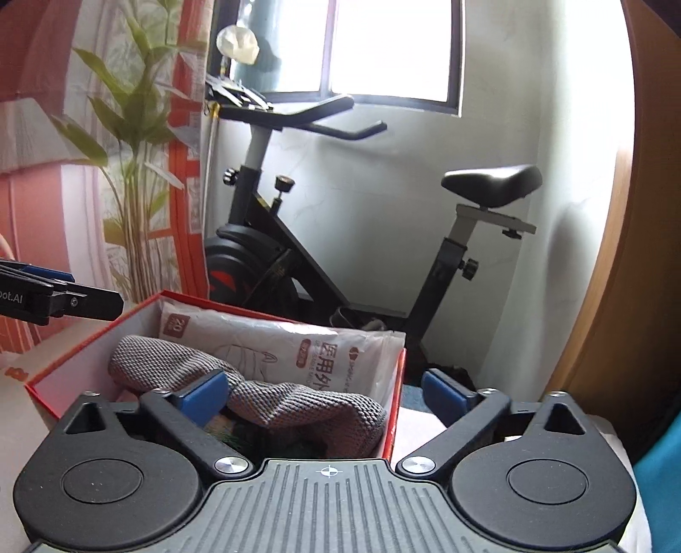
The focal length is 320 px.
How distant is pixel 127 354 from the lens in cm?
26.9

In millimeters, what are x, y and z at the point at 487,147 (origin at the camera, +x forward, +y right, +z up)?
(814, 494, 463)

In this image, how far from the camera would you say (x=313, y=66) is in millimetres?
1029

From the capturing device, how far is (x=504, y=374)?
2.637 ft

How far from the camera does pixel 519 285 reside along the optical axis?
0.839 metres

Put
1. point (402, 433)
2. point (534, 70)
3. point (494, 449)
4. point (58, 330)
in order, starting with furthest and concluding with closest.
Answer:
point (534, 70)
point (58, 330)
point (402, 433)
point (494, 449)

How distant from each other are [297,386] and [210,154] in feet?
3.557

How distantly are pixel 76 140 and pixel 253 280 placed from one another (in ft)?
2.041

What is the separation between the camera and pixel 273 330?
0.317 m

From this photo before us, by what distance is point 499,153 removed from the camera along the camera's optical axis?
80.5 cm

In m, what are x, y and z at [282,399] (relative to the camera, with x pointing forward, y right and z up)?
(0.261, -0.039, -0.088)

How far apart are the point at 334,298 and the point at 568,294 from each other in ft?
1.930

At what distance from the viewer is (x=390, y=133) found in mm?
908

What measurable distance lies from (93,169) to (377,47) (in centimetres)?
105.7

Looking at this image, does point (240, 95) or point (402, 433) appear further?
point (240, 95)

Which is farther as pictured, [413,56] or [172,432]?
[413,56]

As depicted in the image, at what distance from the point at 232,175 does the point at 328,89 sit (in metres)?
0.557

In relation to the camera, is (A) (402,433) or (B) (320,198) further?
(B) (320,198)

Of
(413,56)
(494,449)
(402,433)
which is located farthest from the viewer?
(413,56)

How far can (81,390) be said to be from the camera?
241 mm

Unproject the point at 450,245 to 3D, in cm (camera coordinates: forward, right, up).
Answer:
(70.8, 29.0, 12.2)

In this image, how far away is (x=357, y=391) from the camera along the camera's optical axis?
11.40 inches

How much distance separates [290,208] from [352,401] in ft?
3.292
